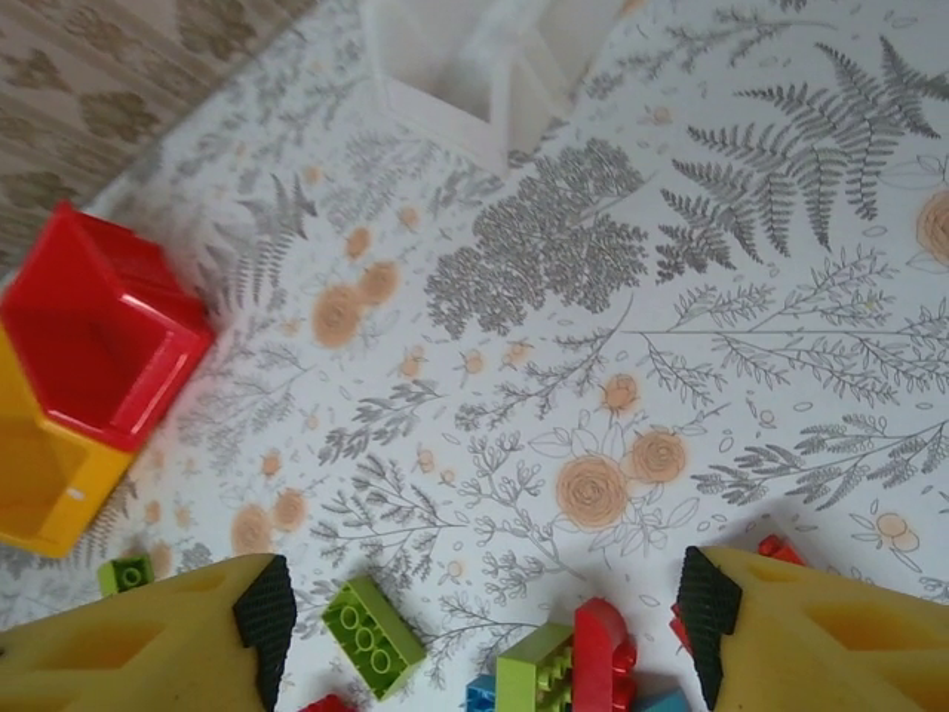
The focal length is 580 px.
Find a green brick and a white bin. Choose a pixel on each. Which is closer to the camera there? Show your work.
Green brick: at (371, 635), depth ≈ 34.1 cm
White bin: at (475, 60), depth ≈ 39.9 cm
Compare the depths: 34.1 < 39.9
Answer: green brick
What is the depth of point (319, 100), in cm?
46.4
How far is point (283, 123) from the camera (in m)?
0.480
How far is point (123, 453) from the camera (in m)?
0.459
